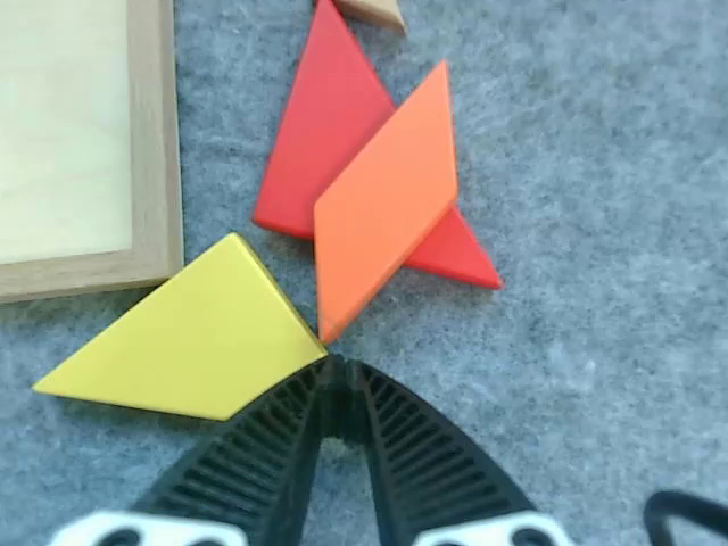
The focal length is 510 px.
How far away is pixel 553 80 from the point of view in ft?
0.476

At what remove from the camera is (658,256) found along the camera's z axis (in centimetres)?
13.5

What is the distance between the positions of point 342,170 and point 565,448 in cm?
9.2

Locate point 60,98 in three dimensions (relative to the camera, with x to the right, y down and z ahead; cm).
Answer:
(-9.7, -5.4, 15.7)

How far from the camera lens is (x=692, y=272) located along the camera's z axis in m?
0.134

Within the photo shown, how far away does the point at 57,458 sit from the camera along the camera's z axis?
0.141 m

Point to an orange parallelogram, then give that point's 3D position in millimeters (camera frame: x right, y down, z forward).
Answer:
[385, 205], at (2, -17, 126)

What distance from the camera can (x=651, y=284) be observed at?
5.28 inches

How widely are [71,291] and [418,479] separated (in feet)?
0.363

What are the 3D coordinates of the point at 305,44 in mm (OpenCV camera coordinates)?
(-20, -64, 143)

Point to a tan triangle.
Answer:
(373, 10)

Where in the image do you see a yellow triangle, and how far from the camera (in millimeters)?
(199, 341), 133 millimeters

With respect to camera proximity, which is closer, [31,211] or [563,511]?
[563,511]

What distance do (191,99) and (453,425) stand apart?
12.1 cm

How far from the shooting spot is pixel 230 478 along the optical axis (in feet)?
0.278

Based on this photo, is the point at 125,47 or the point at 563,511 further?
the point at 125,47

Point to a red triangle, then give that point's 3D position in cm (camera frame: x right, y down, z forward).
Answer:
(324,125), at (-1.4, -4.0, 13.9)

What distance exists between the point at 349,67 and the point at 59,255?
3.89 inches

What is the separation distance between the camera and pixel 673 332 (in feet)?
0.433

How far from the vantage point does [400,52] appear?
0.150 m
